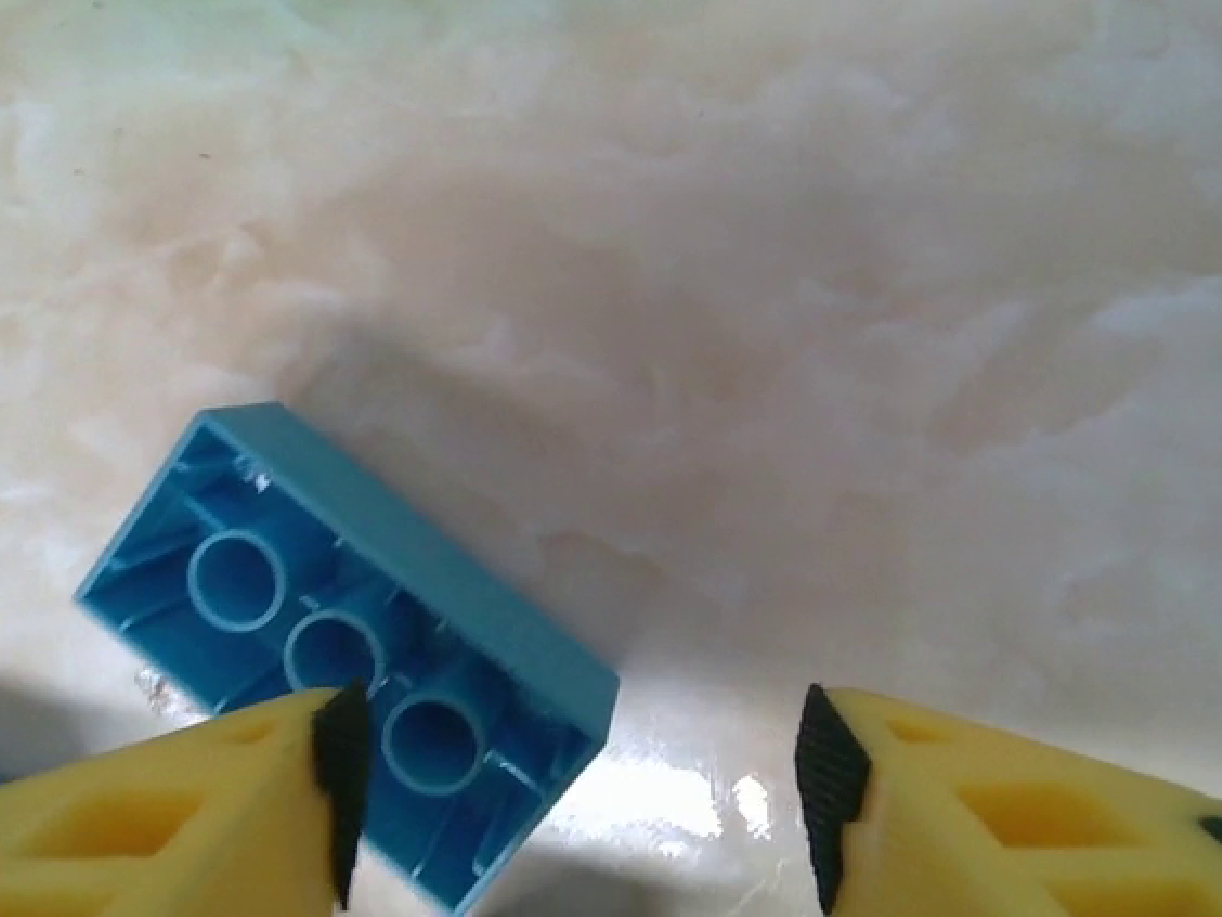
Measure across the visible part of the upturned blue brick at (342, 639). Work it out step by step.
Physical span ≈ 6.4 cm
Edges: (152, 483), (549, 809)
Span in pixels = √((549 − 152)² + (809 − 483)²) = 514 px
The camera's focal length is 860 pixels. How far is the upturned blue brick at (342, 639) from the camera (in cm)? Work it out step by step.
Depth = focal length × physical span / span in pixels = 860 × 6.4 / 514 = 10.7 cm
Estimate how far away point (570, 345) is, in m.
0.121
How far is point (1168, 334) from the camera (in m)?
0.110
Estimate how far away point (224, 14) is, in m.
0.125
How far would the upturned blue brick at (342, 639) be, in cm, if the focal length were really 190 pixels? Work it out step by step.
Depth = focal length × physical span / span in pixels = 190 × 6.4 / 514 = 2.4 cm
